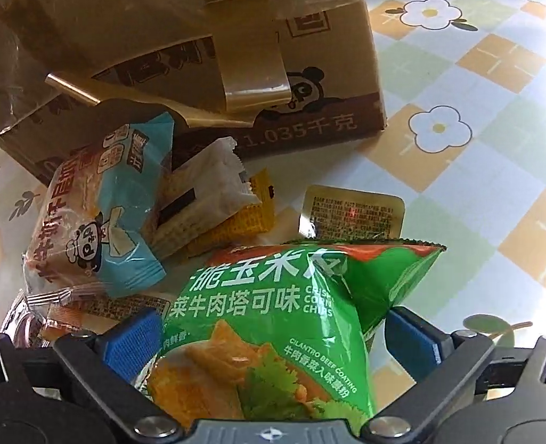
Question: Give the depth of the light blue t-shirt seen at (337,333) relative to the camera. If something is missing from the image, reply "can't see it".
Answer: can't see it

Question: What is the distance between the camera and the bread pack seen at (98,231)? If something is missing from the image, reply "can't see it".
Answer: 18.9 cm

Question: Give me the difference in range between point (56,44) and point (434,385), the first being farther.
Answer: 11.6 cm

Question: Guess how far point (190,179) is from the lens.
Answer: 23.9 cm

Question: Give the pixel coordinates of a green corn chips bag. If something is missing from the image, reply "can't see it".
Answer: (275,321)

